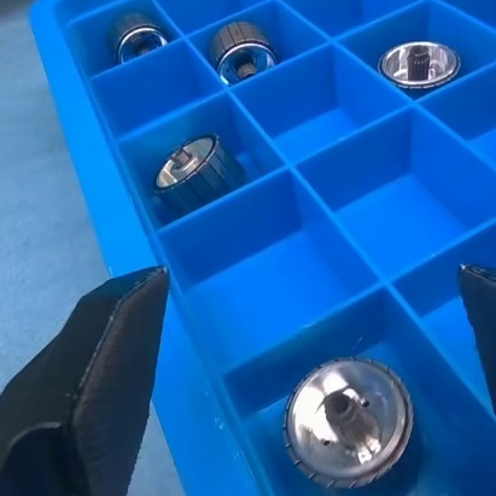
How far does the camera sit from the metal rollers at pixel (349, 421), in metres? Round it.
0.12
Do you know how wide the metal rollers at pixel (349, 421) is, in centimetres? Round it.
3
